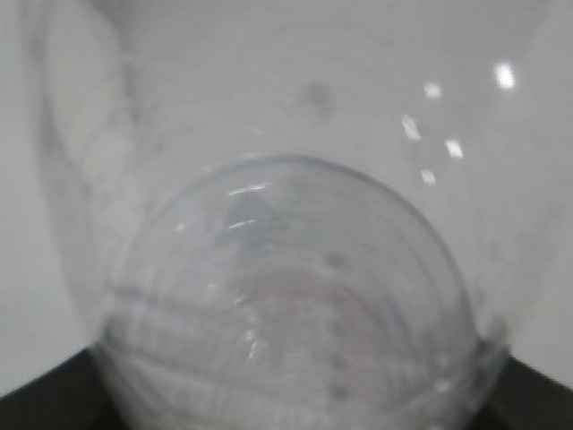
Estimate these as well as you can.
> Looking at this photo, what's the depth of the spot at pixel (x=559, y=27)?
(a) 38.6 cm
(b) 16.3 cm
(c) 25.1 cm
a
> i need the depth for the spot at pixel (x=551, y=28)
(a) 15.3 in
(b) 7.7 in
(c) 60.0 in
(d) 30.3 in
a
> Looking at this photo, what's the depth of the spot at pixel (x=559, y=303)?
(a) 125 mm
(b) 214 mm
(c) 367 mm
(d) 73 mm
c
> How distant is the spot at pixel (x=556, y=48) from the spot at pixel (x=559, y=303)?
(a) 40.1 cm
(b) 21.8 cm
b
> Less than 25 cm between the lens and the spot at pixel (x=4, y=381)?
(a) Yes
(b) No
b
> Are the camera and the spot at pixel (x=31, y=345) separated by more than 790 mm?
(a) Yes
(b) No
b
